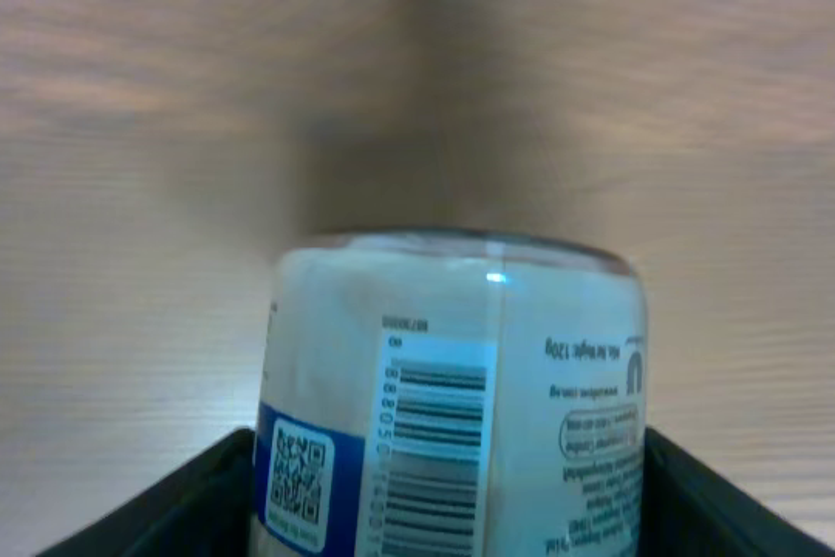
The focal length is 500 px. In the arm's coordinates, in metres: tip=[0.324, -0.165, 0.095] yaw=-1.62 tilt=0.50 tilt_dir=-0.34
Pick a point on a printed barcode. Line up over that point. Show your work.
Printed barcode: at (429, 489)
Going straight down, the gripper lands at: (431, 456)
Error right in the image ~ -0.004 m
Error up in the image ~ 0.007 m (measured parallel to the ground, though from here the point appears below the landing spot)
Image right, in the arm's axes = (cos(yaw), sin(yaw)) = (cos(-1.62), sin(-1.62)) = (-0.049, -0.999)
Image up, in the arm's axes = (-sin(yaw), cos(yaw)) = (0.999, -0.049)
Move = error right * image right + error up * image up = -0.004 * (-0.049, -0.999) + 0.007 * (0.999, -0.049) = (0.007, 0.004) m
New position = tip + move = (0.324, -0.165) + (0.007, 0.004) = (0.331, -0.161) m
Distance to move = sqrt(0.007**2 + 0.004**2) = 0.008 m
Lined up before the move (within 0.02 m)? 0.008 < 0.02, so yes
